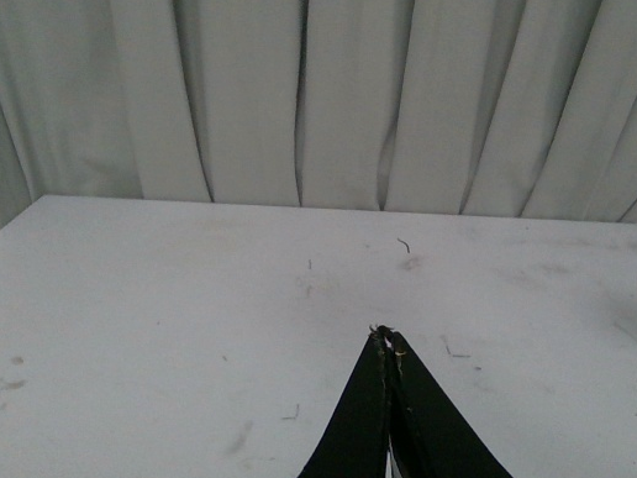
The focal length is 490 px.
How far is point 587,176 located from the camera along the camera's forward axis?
629 millimetres

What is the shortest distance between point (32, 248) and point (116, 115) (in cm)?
19.5

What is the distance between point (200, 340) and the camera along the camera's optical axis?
1.574ft

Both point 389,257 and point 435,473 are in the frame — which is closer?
point 435,473

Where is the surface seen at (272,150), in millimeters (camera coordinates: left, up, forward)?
(60, 116, 639)

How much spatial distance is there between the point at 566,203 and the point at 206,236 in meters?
0.489

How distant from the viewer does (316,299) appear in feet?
1.753

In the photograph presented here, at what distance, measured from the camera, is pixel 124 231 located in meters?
0.641

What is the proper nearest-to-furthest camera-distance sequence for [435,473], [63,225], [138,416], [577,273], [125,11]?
[435,473], [138,416], [125,11], [577,273], [63,225]

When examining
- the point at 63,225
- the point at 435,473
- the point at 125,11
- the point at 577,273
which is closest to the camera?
the point at 435,473

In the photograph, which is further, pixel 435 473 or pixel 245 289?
pixel 245 289

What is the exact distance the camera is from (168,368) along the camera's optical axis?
1.464 feet

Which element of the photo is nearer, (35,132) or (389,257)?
(389,257)

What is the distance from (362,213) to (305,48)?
0.238m

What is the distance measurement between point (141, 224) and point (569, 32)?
0.572 metres

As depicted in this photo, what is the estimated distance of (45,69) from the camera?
1.935ft

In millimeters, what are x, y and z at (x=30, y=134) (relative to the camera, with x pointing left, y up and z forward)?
(379, 138, 653)

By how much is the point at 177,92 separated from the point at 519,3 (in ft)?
1.318

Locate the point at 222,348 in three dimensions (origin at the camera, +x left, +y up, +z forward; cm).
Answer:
(9.0, -10.3, 46.8)

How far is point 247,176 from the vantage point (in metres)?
0.670

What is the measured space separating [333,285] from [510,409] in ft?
0.731

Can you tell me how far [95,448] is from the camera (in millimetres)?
378

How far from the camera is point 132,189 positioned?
0.710m
